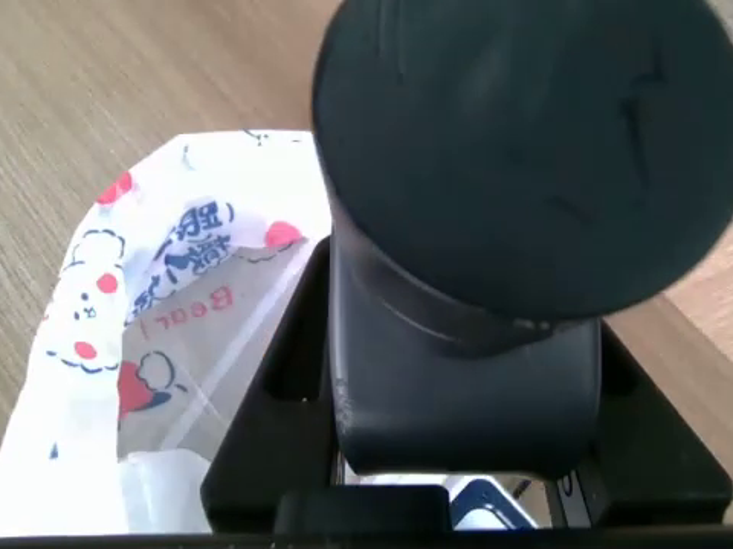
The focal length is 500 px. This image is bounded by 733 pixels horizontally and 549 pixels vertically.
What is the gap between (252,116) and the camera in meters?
0.41

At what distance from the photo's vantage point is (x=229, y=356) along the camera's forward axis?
0.34 m

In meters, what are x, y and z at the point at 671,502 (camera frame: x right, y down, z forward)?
(0.042, 0.032, 0.067)

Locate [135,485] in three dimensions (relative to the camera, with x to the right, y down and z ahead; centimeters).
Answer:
(-12.7, 11.6, 27.7)

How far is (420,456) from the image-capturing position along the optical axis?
7.3cm

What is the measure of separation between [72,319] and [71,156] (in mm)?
176

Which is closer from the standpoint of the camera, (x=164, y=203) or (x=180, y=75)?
(x=164, y=203)

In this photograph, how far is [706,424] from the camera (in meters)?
0.37

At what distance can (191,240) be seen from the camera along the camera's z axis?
0.34m

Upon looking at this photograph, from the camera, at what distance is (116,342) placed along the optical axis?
269 millimetres

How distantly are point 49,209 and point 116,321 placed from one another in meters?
0.14

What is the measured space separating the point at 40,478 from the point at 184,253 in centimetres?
15.6

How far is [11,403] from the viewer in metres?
0.30

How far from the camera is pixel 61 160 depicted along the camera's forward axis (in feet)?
1.20

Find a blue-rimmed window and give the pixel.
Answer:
(484, 500)

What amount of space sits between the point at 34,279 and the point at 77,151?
0.10m

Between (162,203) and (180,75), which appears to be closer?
(162,203)
